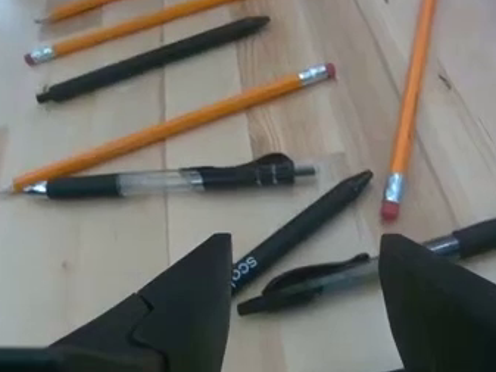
Question: What is the depth gap between the gripper fingertips and the pens located at 303,233, along the approach direction only? No need to be exact.
Answer: 8 cm

